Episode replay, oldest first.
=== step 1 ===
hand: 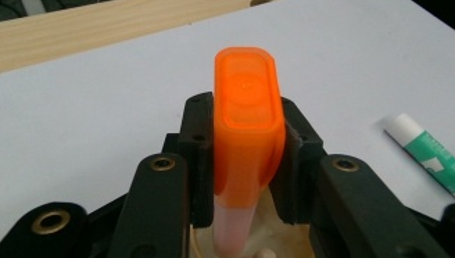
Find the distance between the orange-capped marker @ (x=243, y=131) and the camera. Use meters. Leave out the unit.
0.080
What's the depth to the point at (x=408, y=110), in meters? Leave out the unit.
0.345
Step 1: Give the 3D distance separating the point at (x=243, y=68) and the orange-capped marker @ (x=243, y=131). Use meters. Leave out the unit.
0.023
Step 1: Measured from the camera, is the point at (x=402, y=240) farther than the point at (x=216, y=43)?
No.
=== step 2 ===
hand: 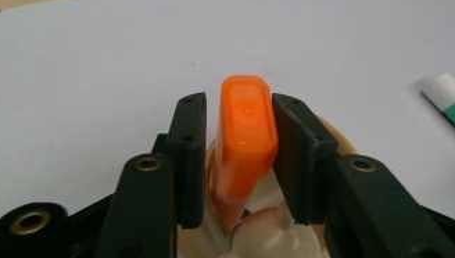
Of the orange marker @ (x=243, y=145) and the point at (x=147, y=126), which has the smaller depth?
orange marker @ (x=243, y=145)
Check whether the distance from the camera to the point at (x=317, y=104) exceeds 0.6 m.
No.
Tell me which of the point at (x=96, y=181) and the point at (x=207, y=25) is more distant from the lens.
point at (x=207, y=25)
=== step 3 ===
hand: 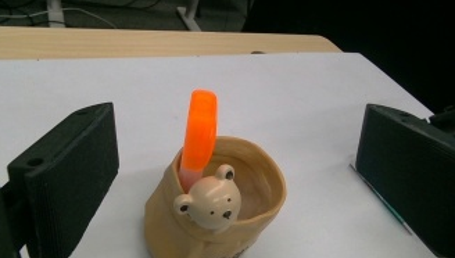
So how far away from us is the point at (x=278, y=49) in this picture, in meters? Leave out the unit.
0.563
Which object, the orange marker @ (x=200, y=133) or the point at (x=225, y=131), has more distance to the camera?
point at (x=225, y=131)
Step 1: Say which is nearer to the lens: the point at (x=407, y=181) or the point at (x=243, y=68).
point at (x=243, y=68)
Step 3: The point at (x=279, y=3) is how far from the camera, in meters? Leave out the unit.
1.329
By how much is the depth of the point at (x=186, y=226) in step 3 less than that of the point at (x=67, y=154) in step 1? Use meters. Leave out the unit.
0.056
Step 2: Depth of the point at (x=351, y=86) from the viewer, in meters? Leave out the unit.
0.271
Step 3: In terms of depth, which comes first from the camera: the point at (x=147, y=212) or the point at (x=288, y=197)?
point at (x=147, y=212)
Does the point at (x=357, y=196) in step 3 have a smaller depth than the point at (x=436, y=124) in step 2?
No.
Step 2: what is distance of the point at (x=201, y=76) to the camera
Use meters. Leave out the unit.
0.243
